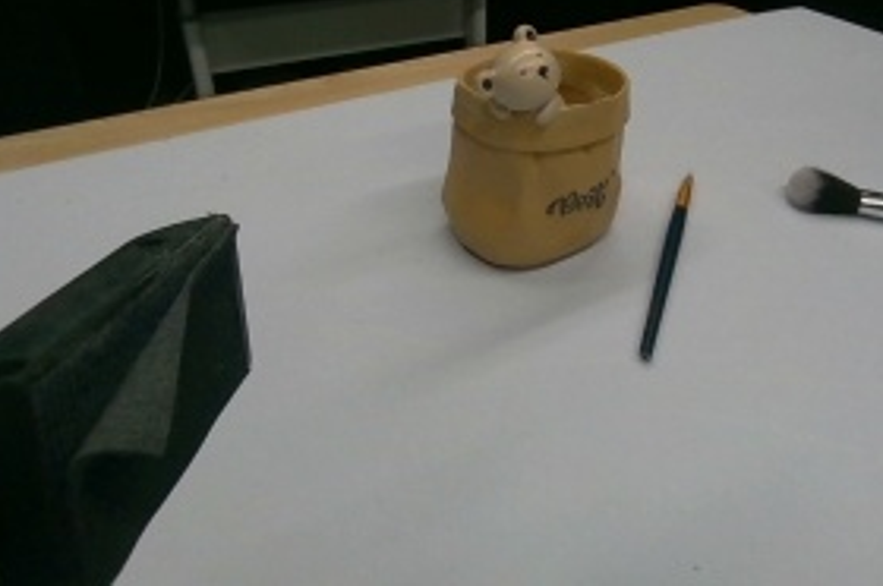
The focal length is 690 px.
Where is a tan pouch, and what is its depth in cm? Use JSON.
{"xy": [534, 171], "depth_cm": 28.5}
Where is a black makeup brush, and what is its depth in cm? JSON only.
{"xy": [821, 193], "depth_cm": 35.4}
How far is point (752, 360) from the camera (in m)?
0.268
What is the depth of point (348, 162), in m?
0.394
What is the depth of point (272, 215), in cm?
34.5
